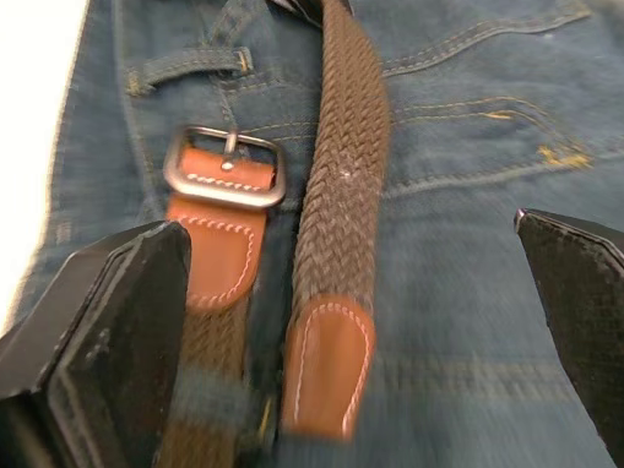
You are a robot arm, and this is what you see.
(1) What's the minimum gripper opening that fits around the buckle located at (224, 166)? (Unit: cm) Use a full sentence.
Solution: To fit around the buckle located at (224, 166), the fingers should spread 3.7 cm.
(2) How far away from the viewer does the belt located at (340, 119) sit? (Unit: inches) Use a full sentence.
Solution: Looking through the camera, the belt located at (340, 119) is about 6.0 in away.
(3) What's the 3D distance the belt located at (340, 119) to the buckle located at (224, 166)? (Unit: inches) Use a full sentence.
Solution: Measured point to point, the belt located at (340, 119) and the buckle located at (224, 166) are 1.5 in apart.
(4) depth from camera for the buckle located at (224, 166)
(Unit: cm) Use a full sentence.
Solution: In this image, the depth of the buckle located at (224, 166) is roughly 14.8 cm.
